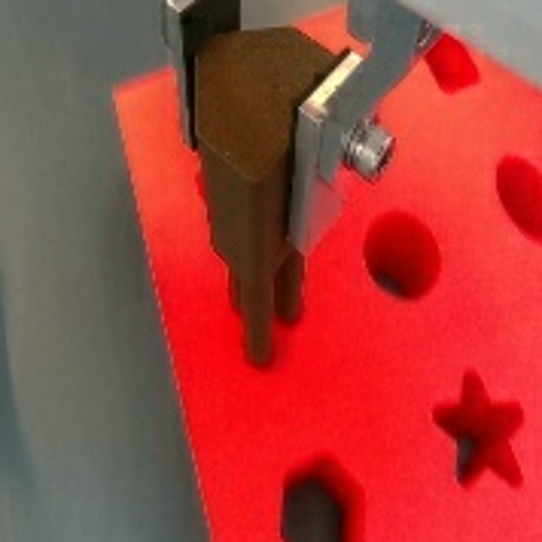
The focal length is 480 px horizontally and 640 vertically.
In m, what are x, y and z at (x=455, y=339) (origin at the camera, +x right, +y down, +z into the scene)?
(0.080, 0.022, 0.213)

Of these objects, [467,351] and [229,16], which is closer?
[229,16]

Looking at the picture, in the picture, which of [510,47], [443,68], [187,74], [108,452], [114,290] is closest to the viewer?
[510,47]

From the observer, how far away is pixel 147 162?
0.24m

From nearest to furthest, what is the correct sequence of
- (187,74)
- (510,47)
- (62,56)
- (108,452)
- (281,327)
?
(510,47) < (187,74) < (281,327) < (108,452) < (62,56)

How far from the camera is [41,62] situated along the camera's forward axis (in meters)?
0.32

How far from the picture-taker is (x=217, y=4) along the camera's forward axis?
13.3cm

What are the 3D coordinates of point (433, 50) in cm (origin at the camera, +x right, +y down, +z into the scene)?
(9.7, -9.9, 29.1)

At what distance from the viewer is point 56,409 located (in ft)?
0.80

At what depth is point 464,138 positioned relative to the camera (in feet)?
0.82

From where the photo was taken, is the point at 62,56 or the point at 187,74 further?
the point at 62,56

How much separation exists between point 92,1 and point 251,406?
0.27 metres

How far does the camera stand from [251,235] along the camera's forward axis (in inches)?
5.21

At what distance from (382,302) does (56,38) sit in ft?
0.89

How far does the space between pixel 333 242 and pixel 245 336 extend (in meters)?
0.06

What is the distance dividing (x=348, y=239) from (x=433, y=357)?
0.179 feet

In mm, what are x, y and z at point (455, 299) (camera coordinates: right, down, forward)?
(82, 10, 219)

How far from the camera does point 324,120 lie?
11.0 cm

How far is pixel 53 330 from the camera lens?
0.26 m

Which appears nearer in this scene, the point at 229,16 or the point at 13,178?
the point at 229,16

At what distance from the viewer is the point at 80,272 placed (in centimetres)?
27.0

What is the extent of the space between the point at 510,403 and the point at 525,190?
0.303ft

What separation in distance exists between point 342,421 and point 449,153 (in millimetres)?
119
